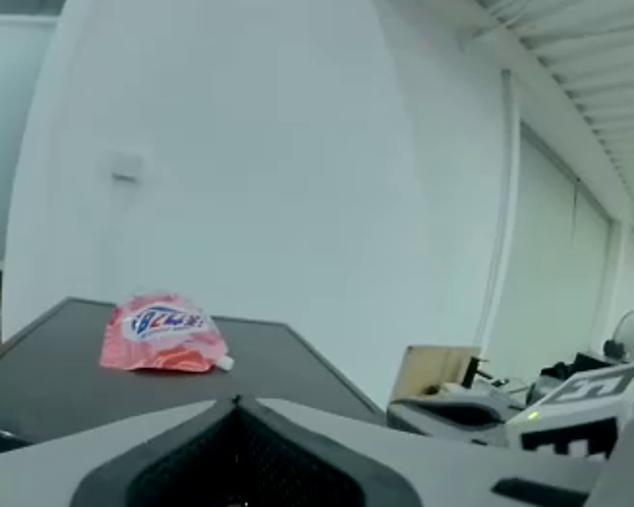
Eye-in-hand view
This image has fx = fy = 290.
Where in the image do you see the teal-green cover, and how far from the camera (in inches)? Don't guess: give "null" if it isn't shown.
null

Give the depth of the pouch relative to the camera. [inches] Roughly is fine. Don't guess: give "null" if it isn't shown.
The camera is separated from the pouch by 17 inches.

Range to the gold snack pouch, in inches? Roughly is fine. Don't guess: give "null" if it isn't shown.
null

